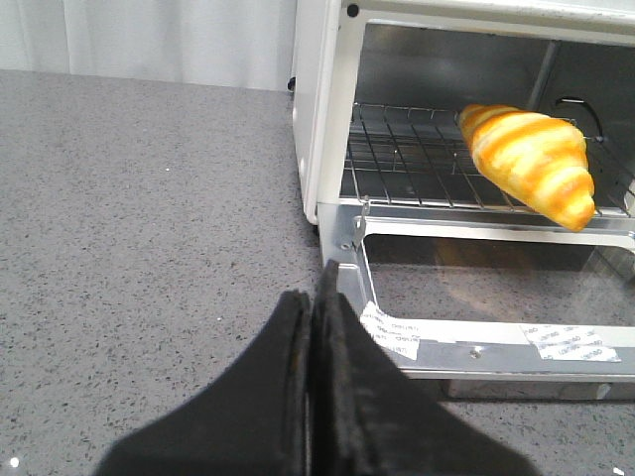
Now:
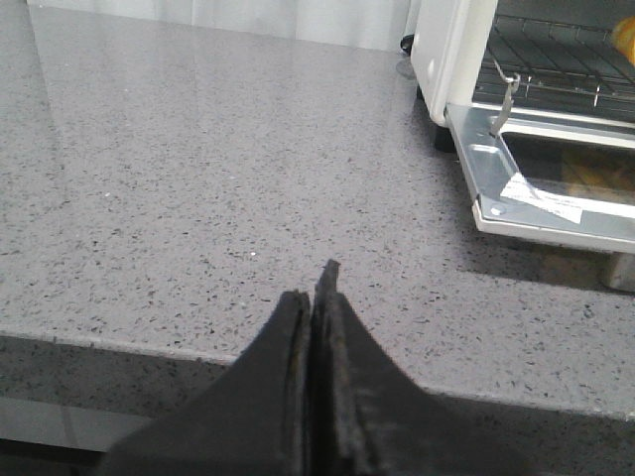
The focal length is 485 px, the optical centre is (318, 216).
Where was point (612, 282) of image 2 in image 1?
[451, 392]
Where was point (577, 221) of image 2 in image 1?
[414, 357]
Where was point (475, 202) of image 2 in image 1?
hidden
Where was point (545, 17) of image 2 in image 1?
[412, 74]
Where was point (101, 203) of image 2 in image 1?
out of view
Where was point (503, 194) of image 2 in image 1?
hidden
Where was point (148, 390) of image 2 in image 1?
out of view
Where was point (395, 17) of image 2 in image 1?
[281, 58]
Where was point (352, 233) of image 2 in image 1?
hidden
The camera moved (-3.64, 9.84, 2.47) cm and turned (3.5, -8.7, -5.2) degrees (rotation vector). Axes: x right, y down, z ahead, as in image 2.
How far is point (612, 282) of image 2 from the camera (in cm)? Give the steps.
In image 1: (451, 392)
Lens distortion: small
Without the rotation = (451, 392) rotated by (-3.5, 8.7, 5.2) degrees = (519, 453)
Shift in y = 453 - 282 = 171 px
Pixels from centre = 453 - 216 = 237 px
Depth = (focal length · move down - pixels from centre · move ahead) / shift = (485 · 9.84 - 237 · 2.47) / 171 = (4772.4 - 585.39) / 171 = 4187.01 / 171 = 24.5 cm
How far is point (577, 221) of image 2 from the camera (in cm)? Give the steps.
In image 1: (414, 357)
Lens distortion: small
Without the rotation = (414, 357) rotated by (-3.5, 8.7, 5.2) degrees = (481, 409)
Shift in y = 409 - 221 = 188 px
Pixels from centre = 409 - 216 = 193 px
Depth = (focal length · move down - pixels from centre · move ahead) / shift = (485 · 9.84 - 193 · 2.47) / 188 = (4772.4 - 476.71) / 188 = 4295.69 / 188 = 22.8 cm
